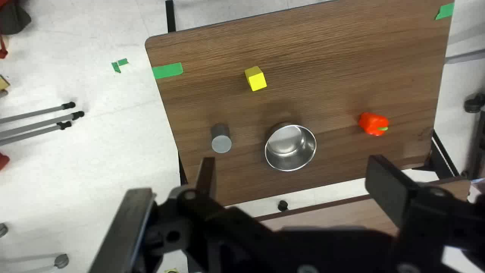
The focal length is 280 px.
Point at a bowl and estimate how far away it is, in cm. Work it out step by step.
Pixel: (290, 148)
Endpoints: (265, 148), (316, 148)
Apparent size = 316 − 265 = 51 px
True size ≈ 12.4 cm
Distance = focal length × true size / apparent size = 280 × 12.4 / 51 = 68.1 cm
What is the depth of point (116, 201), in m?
1.564
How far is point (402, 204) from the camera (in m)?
0.127
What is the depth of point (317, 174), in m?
0.737
